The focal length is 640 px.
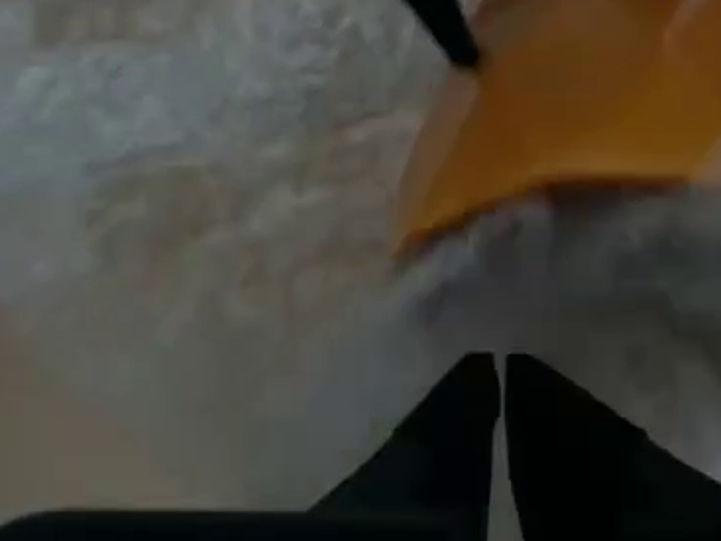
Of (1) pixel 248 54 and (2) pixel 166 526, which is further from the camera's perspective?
(1) pixel 248 54

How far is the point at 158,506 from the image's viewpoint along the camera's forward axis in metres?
0.146

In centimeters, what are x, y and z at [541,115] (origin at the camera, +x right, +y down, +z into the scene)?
(3.2, -2.7, 10.9)

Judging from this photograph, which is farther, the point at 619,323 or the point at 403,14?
the point at 403,14

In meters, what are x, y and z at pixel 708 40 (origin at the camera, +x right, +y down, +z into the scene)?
(0.065, -0.043, 0.112)

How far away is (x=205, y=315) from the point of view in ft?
0.553

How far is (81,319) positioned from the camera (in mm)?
171

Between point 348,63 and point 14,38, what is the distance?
0.371 ft

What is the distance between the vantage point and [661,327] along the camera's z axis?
153mm

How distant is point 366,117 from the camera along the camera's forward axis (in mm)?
197

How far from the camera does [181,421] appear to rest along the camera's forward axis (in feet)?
0.507

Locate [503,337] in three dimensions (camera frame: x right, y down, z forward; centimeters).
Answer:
(3.6, 1.7, 15.6)

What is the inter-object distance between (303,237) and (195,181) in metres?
0.038

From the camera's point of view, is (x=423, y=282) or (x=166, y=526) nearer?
(x=166, y=526)

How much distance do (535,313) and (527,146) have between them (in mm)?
63

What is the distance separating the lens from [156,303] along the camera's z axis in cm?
17.2

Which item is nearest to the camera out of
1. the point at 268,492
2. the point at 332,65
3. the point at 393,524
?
the point at 393,524

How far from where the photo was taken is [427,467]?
65 millimetres

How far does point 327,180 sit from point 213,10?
0.084 metres

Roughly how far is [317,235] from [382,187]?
0.077 ft

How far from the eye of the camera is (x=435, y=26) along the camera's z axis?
0.117 meters

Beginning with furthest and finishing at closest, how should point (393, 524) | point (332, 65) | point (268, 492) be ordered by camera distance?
point (332, 65), point (268, 492), point (393, 524)

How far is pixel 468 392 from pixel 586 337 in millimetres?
81
